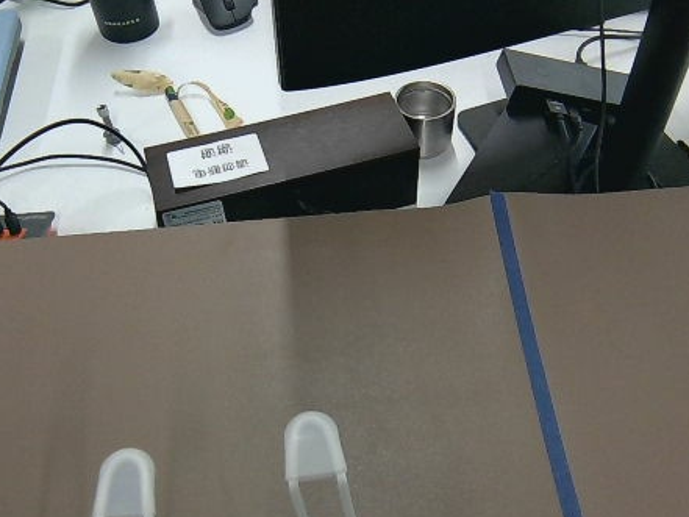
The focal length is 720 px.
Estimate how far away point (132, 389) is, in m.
0.447
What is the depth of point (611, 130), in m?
0.591
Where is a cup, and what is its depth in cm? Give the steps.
Pixel: (427, 103)
Edge pixels: (417, 81), (447, 148)
Apparent size = √((447 - 417)² + (148 - 81)²) = 73 px
True size ≈ 6.9 cm
Depth = focal length × true size / apparent size = 720 × 6.9 / 73 = 68.1 cm
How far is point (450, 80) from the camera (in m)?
0.764
